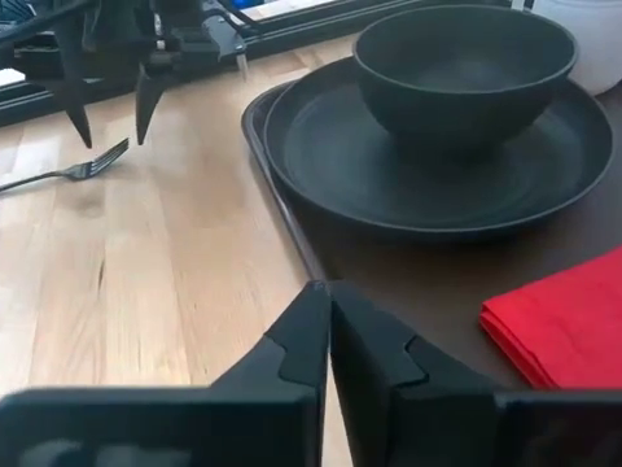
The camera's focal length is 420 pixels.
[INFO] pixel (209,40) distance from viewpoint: 0.351 m
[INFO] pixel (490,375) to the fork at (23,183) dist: 0.413 m
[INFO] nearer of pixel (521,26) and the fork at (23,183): Pixel (521,26)
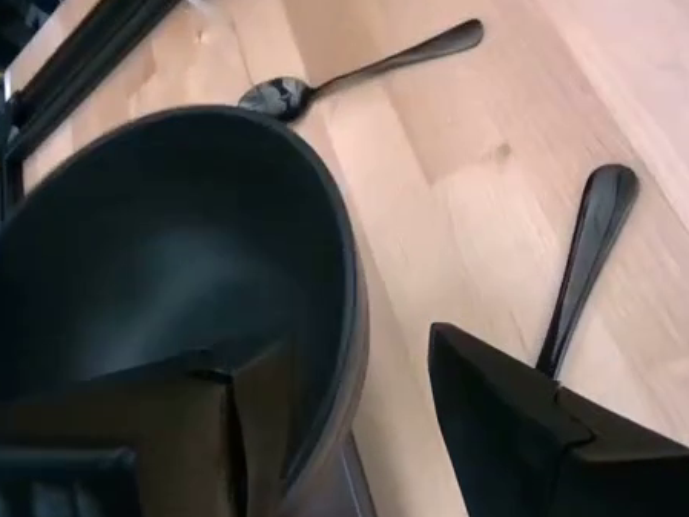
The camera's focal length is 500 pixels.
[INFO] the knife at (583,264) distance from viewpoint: 0.239 m
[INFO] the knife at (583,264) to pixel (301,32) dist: 0.261 m
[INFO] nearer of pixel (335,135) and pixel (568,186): Pixel (568,186)
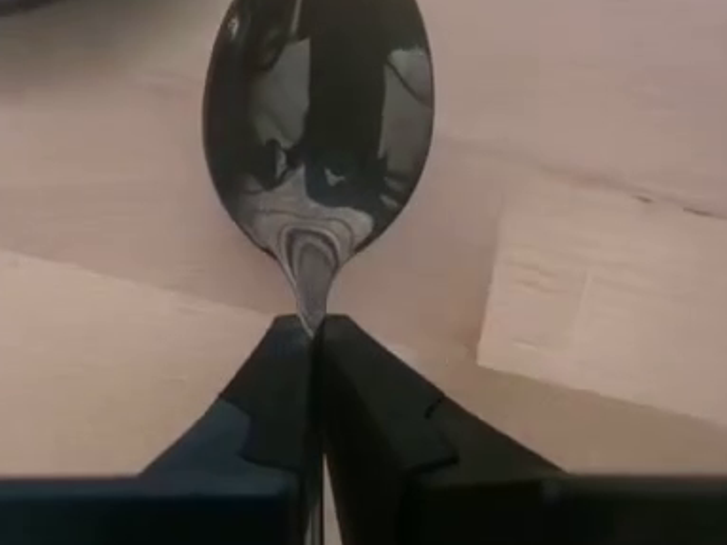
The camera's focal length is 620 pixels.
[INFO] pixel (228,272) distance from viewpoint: 0.123 m
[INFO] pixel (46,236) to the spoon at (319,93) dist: 0.063 m
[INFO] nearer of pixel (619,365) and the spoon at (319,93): The spoon at (319,93)
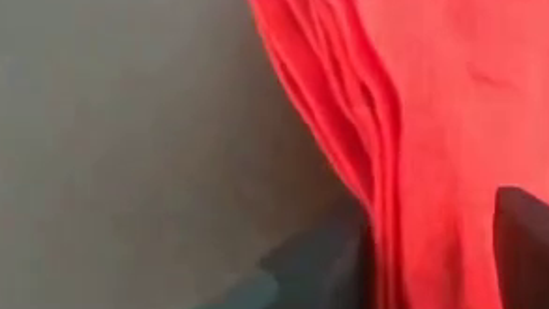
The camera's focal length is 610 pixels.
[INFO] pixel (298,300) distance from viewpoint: 0.069 m
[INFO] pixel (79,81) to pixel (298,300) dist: 0.115 m
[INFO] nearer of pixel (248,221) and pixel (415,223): Pixel (415,223)
